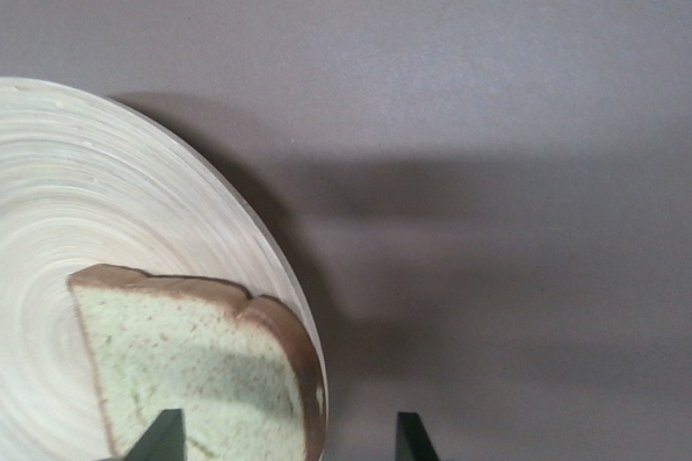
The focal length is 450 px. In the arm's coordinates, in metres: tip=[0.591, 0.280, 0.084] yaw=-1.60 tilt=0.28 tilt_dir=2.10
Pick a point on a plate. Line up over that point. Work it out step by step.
Plate: pixel (66, 182)
Where the gripper would land: (317, 381)
Offset right in the picture ≈ -0.143 m
Offset up in the picture ≈ 0.083 m
Picture right, in the arm's axes = (cos(yaw), sin(yaw)) = (cos(-1.60), sin(-1.60)) = (-0.029, -1.000)
Picture up, in the arm's axes = (-sin(yaw), cos(yaw)) = (1.000, -0.029)
Move = offset right · picture right + offset up · picture up = -0.143 · (-0.029, -1.000) + 0.083 · (1.000, -0.029) = (0.087, 0.141) m
Goal = tip + move = (0.591, 0.280) + (0.087, 0.141) = (0.678, 0.421) m
Distance to move = √(0.087² + 0.141²) = 0.166 m
Already lined up (within 0.02 m)? 0.166 ≥ 0.02, so no
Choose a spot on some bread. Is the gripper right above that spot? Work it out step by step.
Bread: pixel (206, 348)
Where the gripper would land: (317, 381)
Offset right in the picture ≈ -0.056 m
Offset up in the picture ≈ 0.007 m
Picture right, in the arm's axes = (cos(yaw), sin(yaw)) = (cos(-1.60), sin(-1.60)) = (-0.029, -1.000)
Picture up, in the arm's axes = (-sin(yaw), cos(yaw)) = (1.000, -0.029)
Move = offset right · picture right + offset up · picture up = -0.056 · (-0.029, -1.000) + 0.007 · (1.000, -0.029) = (0.009, 0.056) m
Goal = tip + move = (0.591, 0.280) + (0.009, 0.056) = (0.600, 0.336) m
Distance to move = √(0.009² + 0.056²) = 0.057 m
Lined up (within 0.02 m)? 0.057 ≥ 0.02, so no
